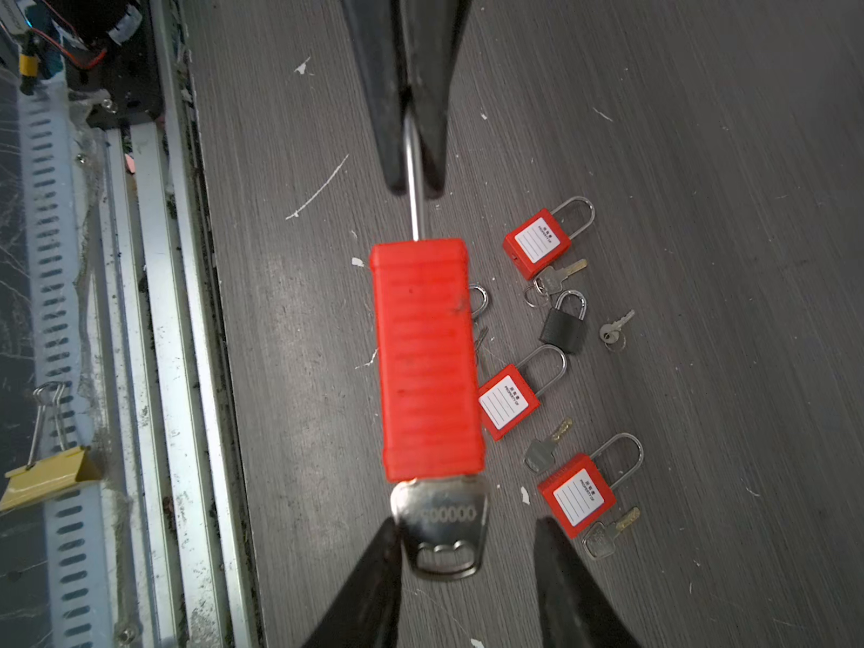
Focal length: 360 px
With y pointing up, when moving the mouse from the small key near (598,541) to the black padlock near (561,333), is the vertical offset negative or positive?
Positive.

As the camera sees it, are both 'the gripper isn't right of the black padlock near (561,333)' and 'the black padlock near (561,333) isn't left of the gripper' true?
Yes.

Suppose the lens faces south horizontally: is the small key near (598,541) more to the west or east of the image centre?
West.

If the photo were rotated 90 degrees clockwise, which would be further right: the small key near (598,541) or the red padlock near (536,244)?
The red padlock.

